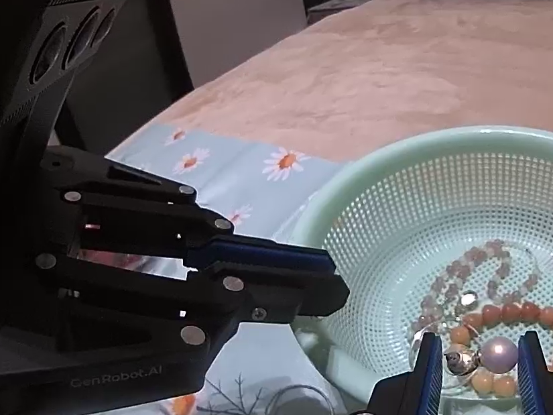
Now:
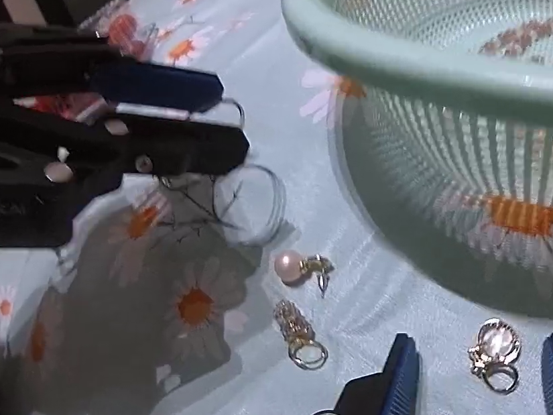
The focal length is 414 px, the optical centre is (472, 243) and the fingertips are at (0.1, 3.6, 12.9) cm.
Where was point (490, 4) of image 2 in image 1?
[444, 224]
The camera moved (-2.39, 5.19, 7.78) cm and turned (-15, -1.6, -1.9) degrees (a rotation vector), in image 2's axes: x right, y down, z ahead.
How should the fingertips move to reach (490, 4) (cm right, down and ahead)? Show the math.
In image 1: (444, 224)
Lens distortion: too large to triangulate
Estimated depth ≈ 21.3 cm
Right of the camera ≈ 1.1 cm
Down from the camera ≈ -14.0 cm
From the fingertips = (right, down, depth) − fingertips = (1.1, -14.0, 21.3) − (0.1, 3.6, 12.9) = (1.0, -17.6, 8.4) cm
Between the fingers? no
